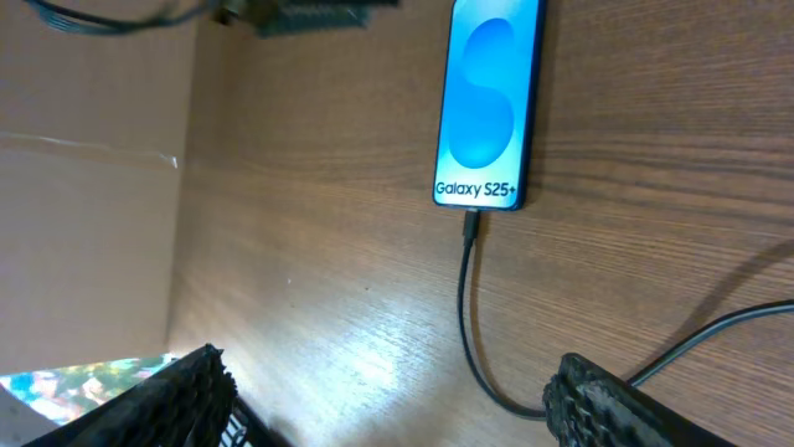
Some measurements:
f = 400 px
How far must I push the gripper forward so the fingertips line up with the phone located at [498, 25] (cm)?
23.4 cm
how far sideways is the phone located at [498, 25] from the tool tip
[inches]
right 2.8 in
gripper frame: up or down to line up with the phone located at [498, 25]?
up
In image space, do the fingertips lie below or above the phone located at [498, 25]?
below
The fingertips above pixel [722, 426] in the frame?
yes
